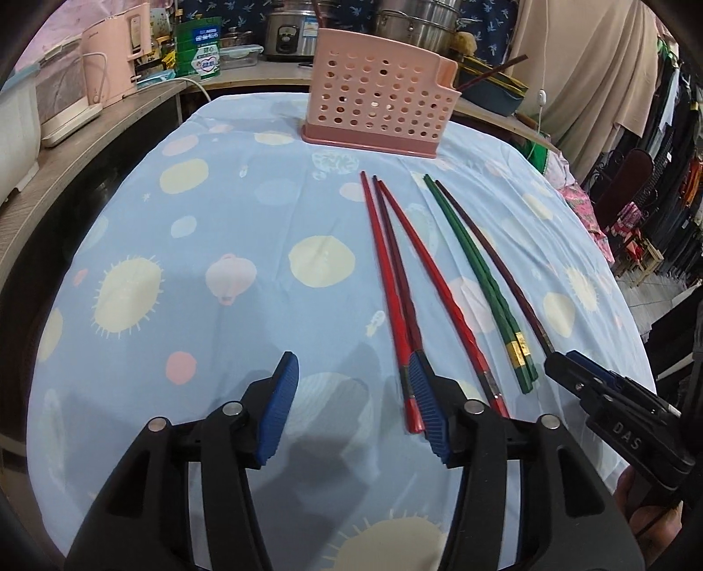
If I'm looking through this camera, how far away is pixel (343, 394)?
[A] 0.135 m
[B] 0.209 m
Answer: [A]
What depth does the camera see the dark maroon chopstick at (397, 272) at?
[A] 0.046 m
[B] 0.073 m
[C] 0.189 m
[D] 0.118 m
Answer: [C]
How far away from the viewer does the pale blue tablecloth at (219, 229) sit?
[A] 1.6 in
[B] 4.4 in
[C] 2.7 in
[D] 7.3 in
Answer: [D]
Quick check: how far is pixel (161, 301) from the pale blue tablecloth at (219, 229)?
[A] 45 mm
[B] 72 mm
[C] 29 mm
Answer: [B]
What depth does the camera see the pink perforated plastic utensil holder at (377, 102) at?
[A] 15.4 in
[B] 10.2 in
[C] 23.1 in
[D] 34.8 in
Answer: [B]
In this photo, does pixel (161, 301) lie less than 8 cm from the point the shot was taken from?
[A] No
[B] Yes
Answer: [A]
